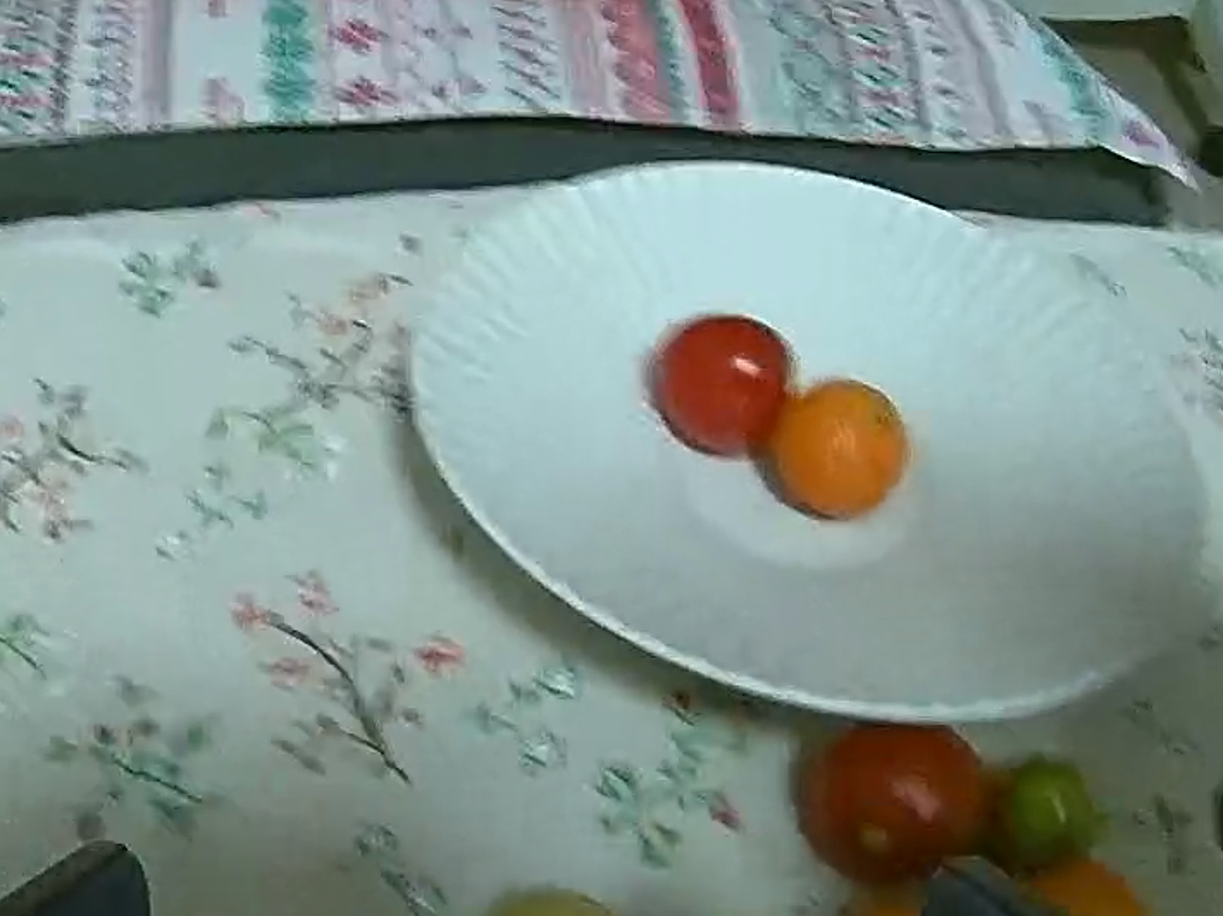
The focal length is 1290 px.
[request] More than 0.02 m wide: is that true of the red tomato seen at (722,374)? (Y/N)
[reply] Y.
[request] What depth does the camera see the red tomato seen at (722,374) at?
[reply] 0.331 m.
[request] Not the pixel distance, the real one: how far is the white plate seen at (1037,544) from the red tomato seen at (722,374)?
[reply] 0.095 m.
